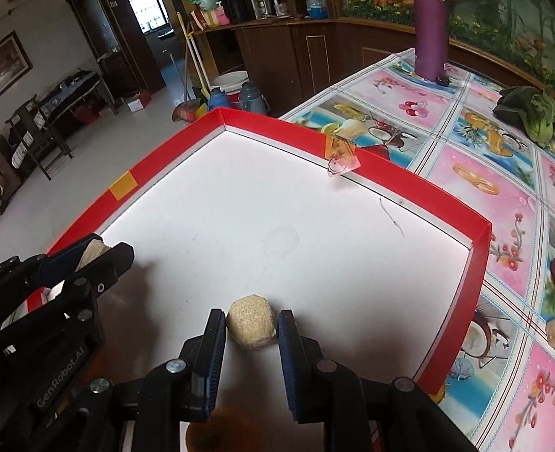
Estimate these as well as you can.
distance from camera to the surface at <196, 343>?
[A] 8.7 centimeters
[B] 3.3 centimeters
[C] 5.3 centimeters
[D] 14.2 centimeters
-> [A] 8.7 centimeters
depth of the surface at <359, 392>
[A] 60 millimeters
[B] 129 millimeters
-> [A] 60 millimeters
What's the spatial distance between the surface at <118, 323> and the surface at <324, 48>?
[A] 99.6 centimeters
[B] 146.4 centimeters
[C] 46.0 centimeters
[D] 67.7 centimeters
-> [B] 146.4 centimeters
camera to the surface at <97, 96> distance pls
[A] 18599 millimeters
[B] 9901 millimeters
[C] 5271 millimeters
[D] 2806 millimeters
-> [D] 2806 millimeters
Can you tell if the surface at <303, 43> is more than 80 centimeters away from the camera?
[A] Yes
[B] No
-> [A] Yes
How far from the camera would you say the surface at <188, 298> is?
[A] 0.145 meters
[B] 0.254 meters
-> [A] 0.145 meters
